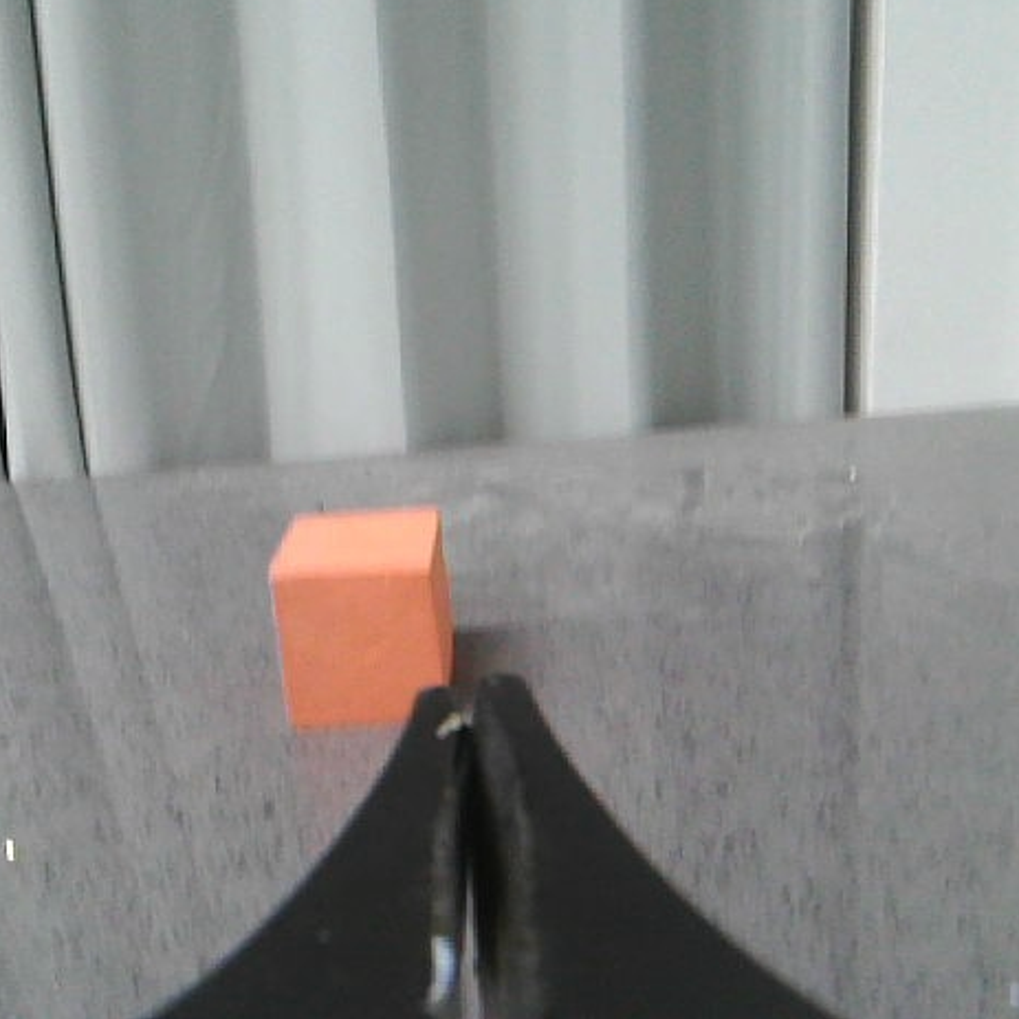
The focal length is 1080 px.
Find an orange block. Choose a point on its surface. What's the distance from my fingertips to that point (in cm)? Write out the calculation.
Where the fingertips would meet: at (493, 765), depth ≈ 11.7 cm
Orange block: at (357, 579), depth ≈ 38.8 cm
Ahead = object depth - fingertip depth = 38.8 - 11.7 = 27.1 cm
Right of the fingertips ≈ -4.2 cm
Down from the fingertips ≈ 0.8 cm
Straight-line distance = sqrt(ahead^2 + right^2 + down^2) = sqrt(27.1^2 + (-4.2)^2 + 0.8^2) = 27.4 cm
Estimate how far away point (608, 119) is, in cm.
68.3
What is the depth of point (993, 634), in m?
0.428
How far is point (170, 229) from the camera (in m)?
0.726
